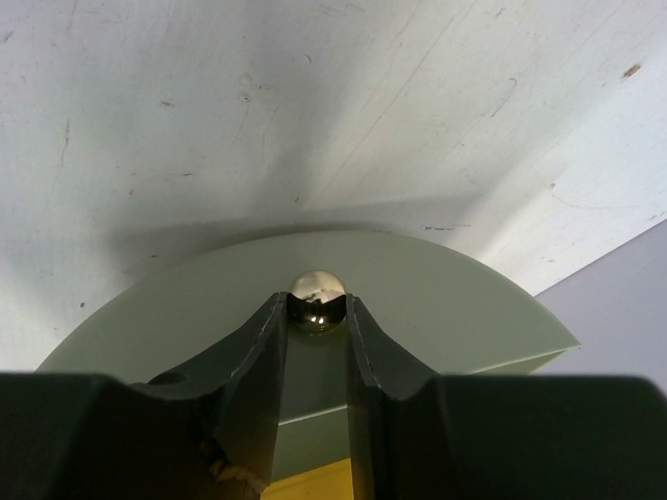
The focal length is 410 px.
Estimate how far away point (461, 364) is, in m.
0.153
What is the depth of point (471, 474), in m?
0.029
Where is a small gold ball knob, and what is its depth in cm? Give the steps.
Pixel: (318, 283)
Edge pixels: (316, 271), (316, 332)
Size in the image = 332 − 271 = 61 px
Physical size ≈ 2.2 cm
Distance = focal length × physical size ÷ size in the image = 410 × 2.2 ÷ 61 = 14.8 cm
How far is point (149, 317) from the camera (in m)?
0.156
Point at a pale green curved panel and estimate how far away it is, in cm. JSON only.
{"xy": [448, 303], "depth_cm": 17.0}
